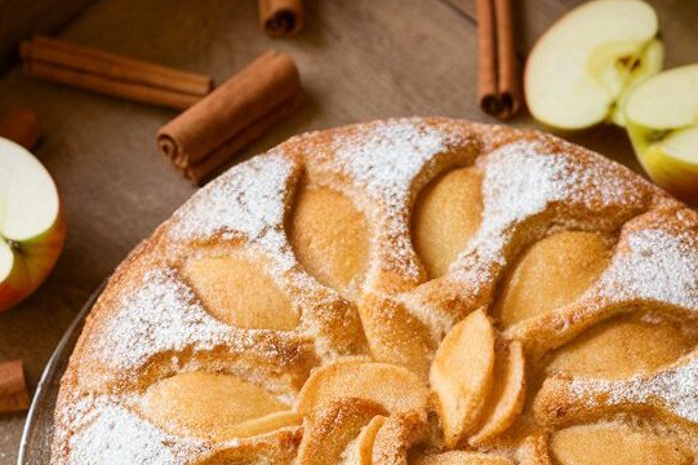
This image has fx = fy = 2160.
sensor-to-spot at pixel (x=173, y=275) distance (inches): 29.9
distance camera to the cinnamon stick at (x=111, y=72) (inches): 34.2
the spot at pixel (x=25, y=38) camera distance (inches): 34.6
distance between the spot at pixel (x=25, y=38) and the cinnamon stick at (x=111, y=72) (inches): 1.6
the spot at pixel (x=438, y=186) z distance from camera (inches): 31.0
